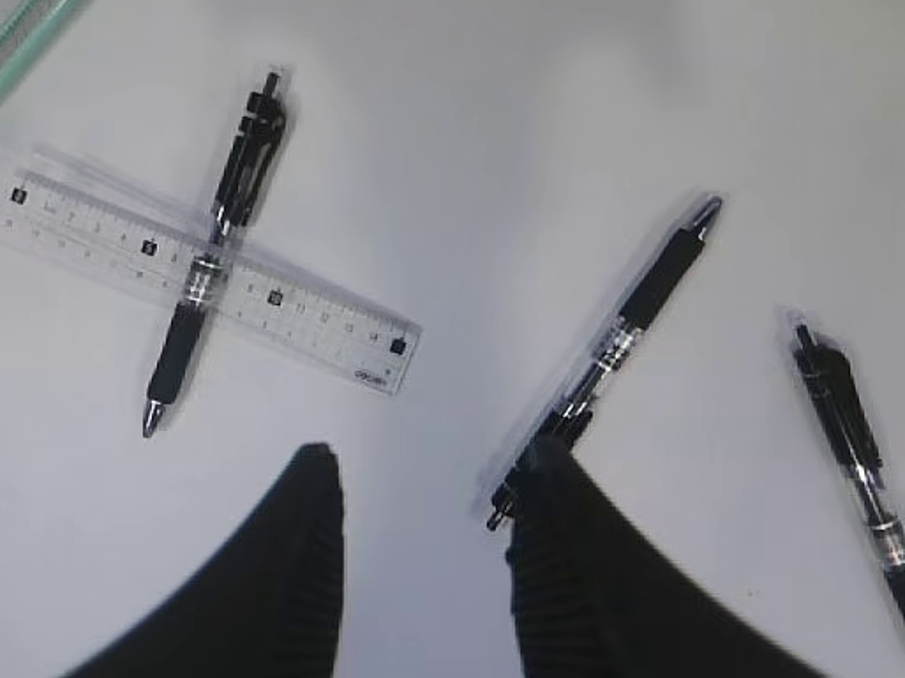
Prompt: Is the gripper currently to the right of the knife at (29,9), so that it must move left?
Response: Yes

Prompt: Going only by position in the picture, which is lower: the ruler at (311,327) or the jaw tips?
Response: In the picture, the jaw tips appear lower than the ruler at (311,327).

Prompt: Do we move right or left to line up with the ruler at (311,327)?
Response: Looks like left.

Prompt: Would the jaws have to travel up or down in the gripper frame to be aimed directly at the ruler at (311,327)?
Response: It's down.

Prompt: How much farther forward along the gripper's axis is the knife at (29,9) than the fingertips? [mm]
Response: That'd be 254 millimeters.

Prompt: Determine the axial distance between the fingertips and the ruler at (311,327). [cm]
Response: Roughly 20 centimeters.

